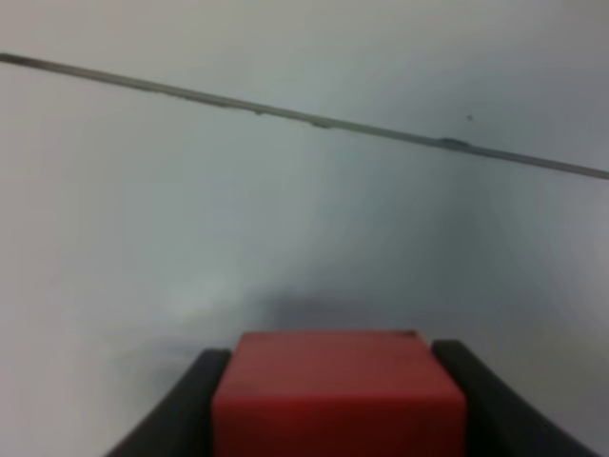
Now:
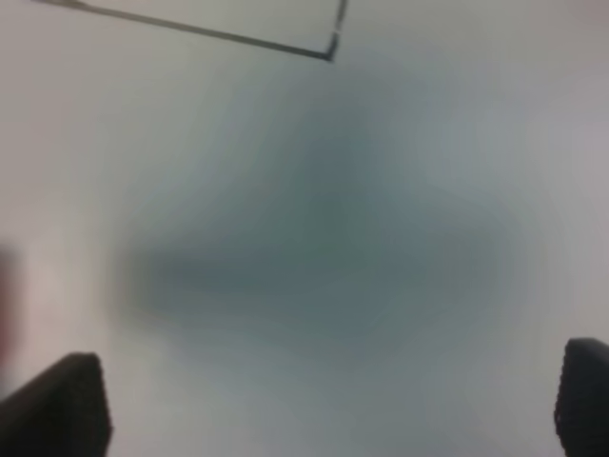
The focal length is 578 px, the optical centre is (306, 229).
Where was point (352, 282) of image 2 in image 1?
out of view
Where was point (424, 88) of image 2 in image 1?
out of view
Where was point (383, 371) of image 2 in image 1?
out of view
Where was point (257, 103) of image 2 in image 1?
out of view
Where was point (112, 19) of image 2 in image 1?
[542, 168]
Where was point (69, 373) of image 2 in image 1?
on the gripper
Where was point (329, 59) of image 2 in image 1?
out of view
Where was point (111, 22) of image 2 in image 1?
[541, 171]
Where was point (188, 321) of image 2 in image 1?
out of view
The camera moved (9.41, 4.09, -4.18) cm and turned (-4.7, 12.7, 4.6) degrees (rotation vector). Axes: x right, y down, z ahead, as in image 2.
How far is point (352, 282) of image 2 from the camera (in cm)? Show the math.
Match in image 1: out of view, so can't triangulate
Depth ~ 22.3 cm
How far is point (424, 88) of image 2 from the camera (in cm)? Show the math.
Match in image 1: out of view, so can't triangulate
Depth ~ 22.4 cm
